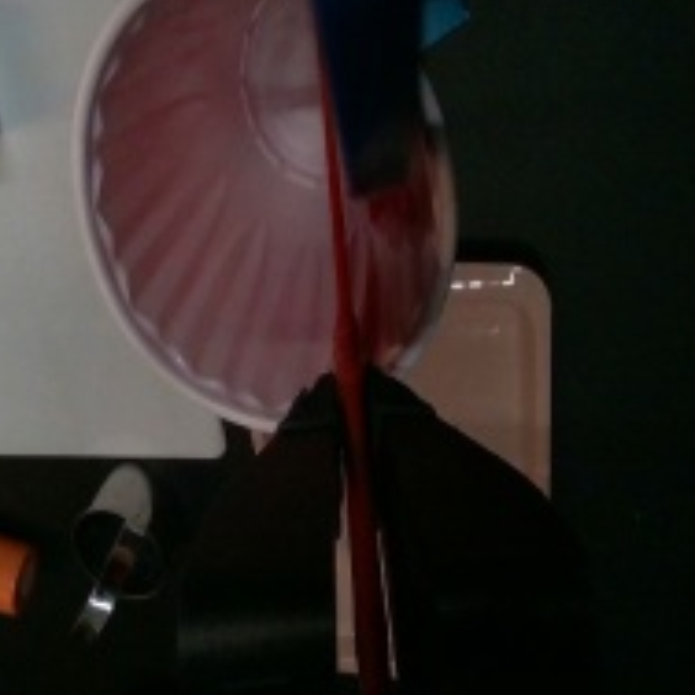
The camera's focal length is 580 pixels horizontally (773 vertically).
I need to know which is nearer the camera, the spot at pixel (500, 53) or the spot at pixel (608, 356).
the spot at pixel (500, 53)
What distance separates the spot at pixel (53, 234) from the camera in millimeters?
296 mm
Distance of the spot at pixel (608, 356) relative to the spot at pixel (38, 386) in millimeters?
319 mm
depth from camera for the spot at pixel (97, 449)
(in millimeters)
354 mm
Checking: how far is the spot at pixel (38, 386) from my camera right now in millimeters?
340 mm
